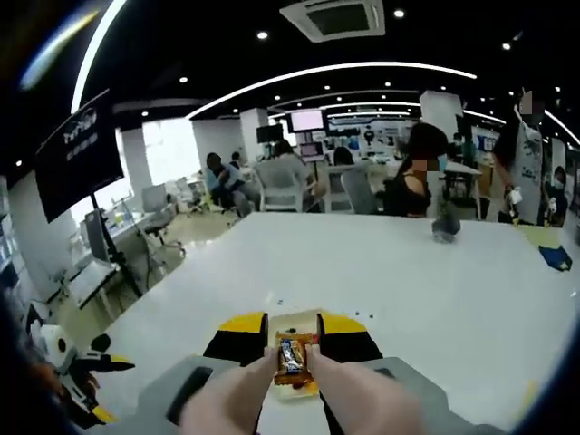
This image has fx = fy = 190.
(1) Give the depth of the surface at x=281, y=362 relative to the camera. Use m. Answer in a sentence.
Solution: In this image, the depth of the surface at x=281, y=362 is roughly 0.08 meters.
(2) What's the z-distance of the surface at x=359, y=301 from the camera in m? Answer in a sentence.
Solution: From the lens, the surface at x=359, y=301 is about 0.43 meters away.
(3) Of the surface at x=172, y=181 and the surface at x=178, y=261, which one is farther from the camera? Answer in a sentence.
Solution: Of the pair the surface at x=178, y=261 and the surface at x=172, y=181, the one farther out is the surface at x=172, y=181.
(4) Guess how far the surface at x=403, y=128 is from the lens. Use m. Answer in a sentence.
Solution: The camera's distance to the surface at x=403, y=128 comes out to 4.47 meters.
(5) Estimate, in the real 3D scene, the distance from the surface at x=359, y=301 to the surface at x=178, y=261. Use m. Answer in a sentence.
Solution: Measured in 3D, the distance from the surface at x=359, y=301 to the surface at x=178, y=261 is 2.38 meters.
